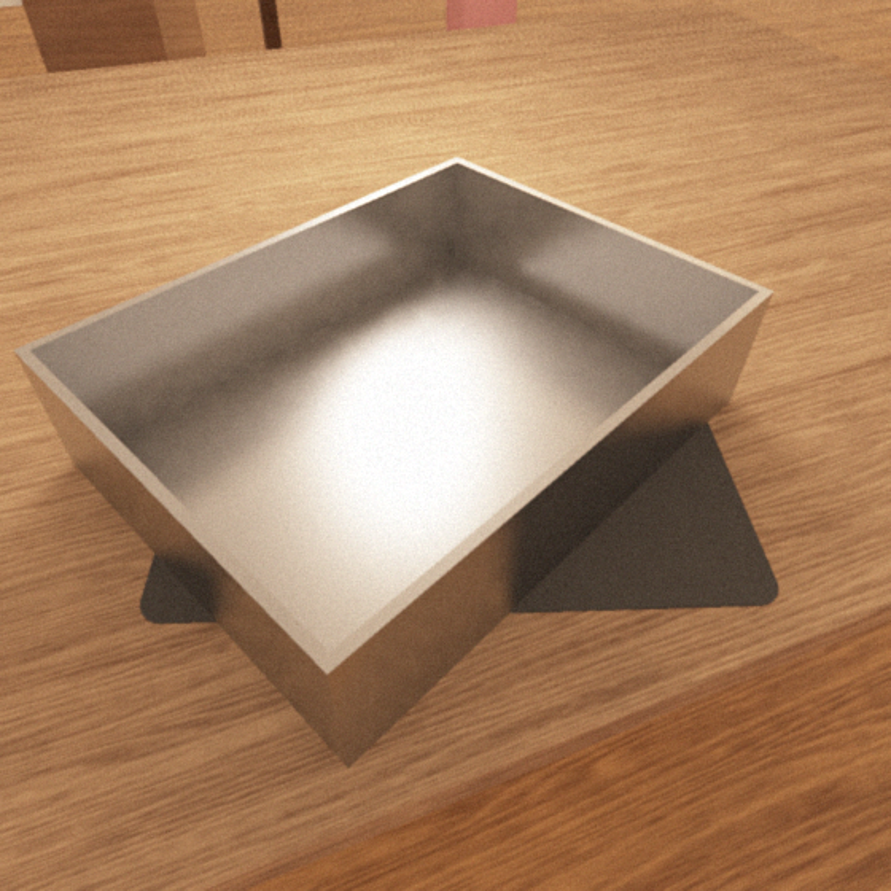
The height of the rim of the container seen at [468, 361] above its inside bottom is 91 mm.
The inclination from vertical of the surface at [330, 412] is 90 degrees.
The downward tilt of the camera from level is 45 degrees.
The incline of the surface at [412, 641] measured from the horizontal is 90 degrees.
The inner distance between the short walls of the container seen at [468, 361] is 364 mm.
